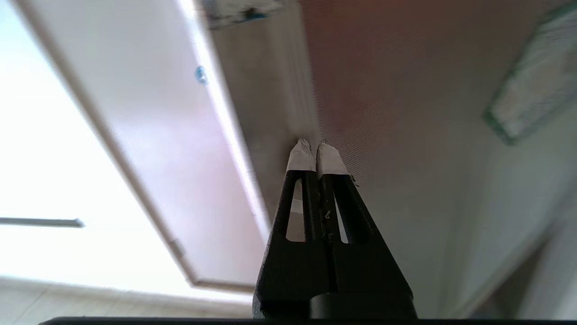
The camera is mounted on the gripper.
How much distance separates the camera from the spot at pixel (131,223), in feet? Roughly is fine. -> 4 feet
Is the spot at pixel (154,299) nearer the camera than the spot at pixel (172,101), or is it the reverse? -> the spot at pixel (172,101)
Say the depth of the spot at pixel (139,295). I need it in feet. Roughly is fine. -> 5 feet
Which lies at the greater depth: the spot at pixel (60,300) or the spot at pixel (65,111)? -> the spot at pixel (60,300)
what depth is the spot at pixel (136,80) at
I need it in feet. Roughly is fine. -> 3 feet
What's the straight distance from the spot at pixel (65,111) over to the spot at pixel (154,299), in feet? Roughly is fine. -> 4 feet
